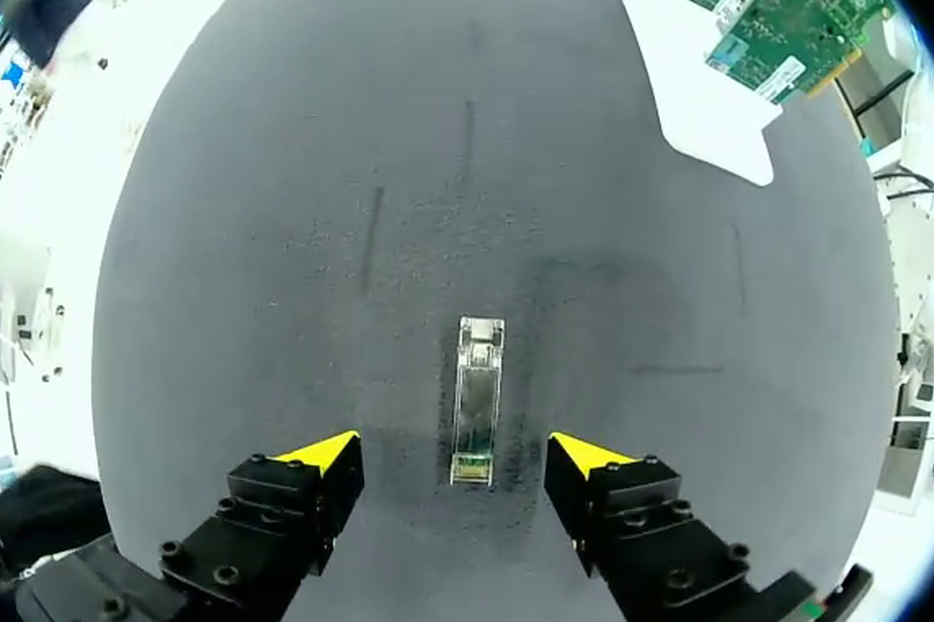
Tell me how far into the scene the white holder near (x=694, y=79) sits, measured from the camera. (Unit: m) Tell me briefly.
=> The camera is 0.133 m from the white holder near (x=694, y=79).
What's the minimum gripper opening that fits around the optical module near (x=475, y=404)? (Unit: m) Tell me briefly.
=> About 0.015 m.
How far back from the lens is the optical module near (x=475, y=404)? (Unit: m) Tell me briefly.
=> The optical module near (x=475, y=404) sits about 0.113 m away.
